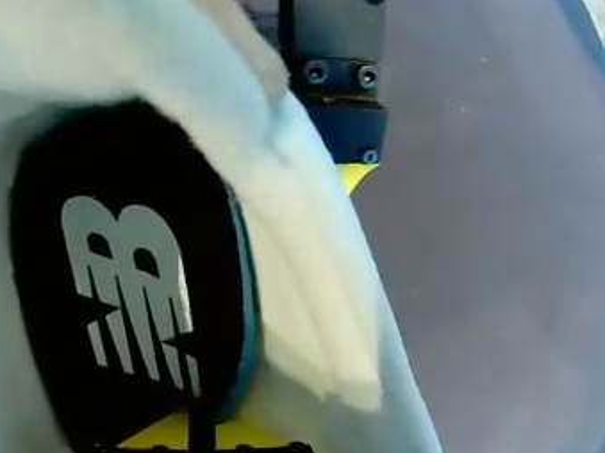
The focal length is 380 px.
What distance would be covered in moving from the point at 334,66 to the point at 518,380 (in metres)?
0.19

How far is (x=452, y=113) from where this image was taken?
0.16 meters

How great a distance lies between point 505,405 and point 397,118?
157mm

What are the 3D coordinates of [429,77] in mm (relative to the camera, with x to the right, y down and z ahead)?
(61, -68, 158)

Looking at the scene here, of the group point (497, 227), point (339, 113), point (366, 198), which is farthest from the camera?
point (497, 227)

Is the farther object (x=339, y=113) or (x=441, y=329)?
(x=441, y=329)

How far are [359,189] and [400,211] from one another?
20 mm

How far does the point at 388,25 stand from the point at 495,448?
22.2 cm

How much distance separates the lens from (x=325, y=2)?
6.6cm

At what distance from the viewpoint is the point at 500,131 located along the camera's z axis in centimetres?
17.0

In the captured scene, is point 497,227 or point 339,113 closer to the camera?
point 339,113

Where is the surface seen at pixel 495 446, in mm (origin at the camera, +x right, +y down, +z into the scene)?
(119, 116, 169)

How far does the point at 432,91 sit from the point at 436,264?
0.248 ft

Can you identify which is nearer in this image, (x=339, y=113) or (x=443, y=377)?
(x=339, y=113)

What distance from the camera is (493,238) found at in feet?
0.54

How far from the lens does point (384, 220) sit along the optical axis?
14.7cm

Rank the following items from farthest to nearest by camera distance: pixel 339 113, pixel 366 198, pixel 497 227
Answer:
pixel 497 227
pixel 366 198
pixel 339 113

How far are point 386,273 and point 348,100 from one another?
86 mm

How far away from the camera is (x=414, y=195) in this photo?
0.15 metres

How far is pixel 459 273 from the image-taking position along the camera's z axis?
0.519 feet

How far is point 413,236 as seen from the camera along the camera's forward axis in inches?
5.95

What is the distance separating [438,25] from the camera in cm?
16.3

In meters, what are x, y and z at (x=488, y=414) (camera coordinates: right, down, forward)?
(0.105, 0.092, 0.165)
